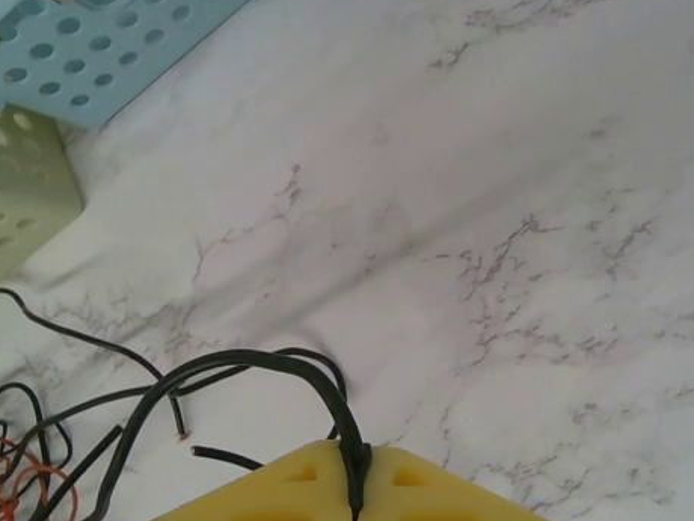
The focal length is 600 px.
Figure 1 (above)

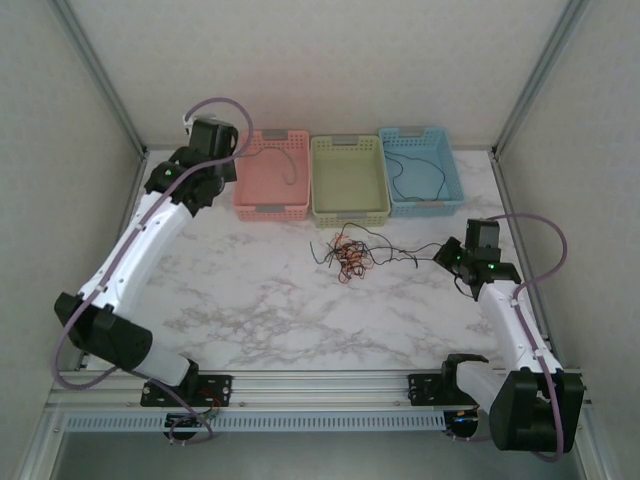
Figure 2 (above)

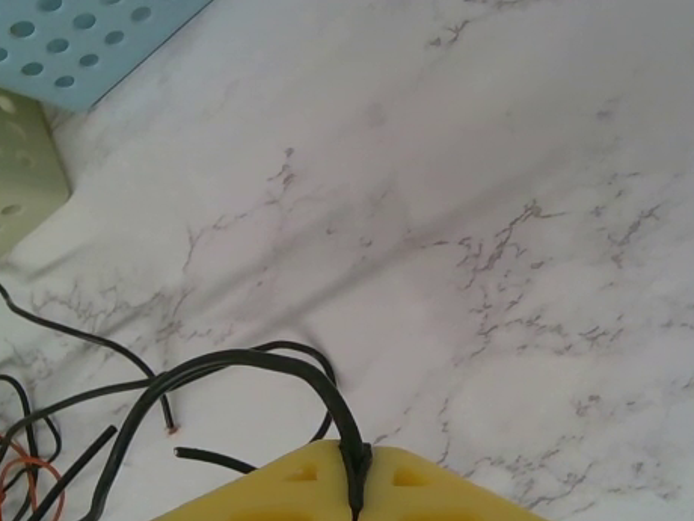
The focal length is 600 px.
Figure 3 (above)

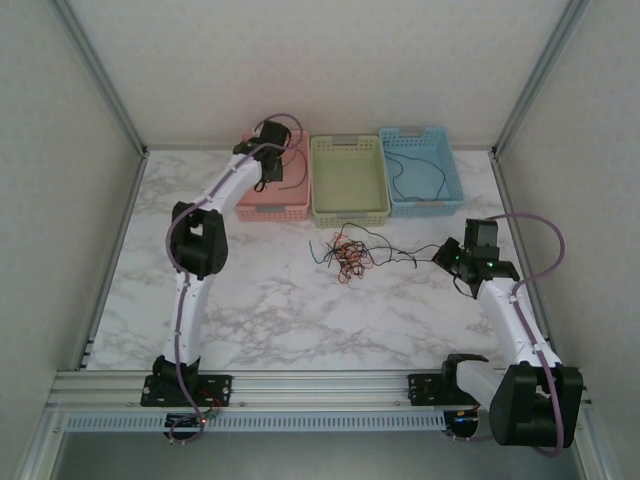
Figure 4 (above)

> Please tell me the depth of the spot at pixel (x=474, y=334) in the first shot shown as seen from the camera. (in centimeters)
Around 20.0 centimetres.
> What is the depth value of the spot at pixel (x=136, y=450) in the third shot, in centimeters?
It's 24.4 centimetres away.
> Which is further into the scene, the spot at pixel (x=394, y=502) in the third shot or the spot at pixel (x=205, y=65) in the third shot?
The spot at pixel (x=205, y=65) in the third shot.
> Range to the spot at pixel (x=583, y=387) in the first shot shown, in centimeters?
Close to 18.5 centimetres.
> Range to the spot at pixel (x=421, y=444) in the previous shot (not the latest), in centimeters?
It's 19.7 centimetres away.
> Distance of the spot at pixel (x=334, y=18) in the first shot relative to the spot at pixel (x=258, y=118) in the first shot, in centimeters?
About 5.0 centimetres, straight-line.
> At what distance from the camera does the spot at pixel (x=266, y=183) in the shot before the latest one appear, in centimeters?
Its depth is about 22.9 centimetres.
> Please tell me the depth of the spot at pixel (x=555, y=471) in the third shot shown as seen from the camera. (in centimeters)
The camera is 18.0 centimetres from the spot at pixel (x=555, y=471) in the third shot shown.
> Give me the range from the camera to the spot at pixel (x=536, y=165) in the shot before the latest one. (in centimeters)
About 18.9 centimetres.
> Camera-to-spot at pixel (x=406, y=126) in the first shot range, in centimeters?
About 21.7 centimetres from the camera.
